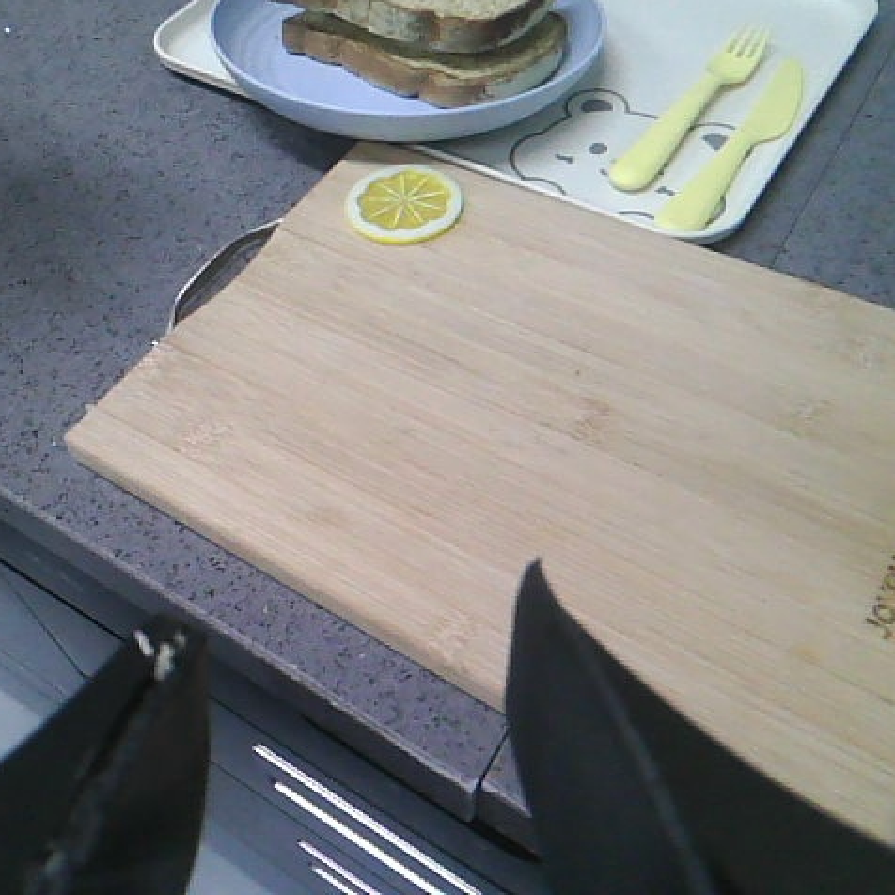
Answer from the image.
Q1. What's the camera depth reading for the sandwich at (454,49)?
a: 488 mm
b: 266 mm
c: 894 mm
A1. a

Q2. Give me the in-plane correction for aiming the gripper at the sandwich at (454,49).
a: left: 57 mm and down: 82 mm
b: right: 57 mm and down: 82 mm
c: right: 57 mm and up: 82 mm
d: left: 57 mm and up: 82 mm
A2. c

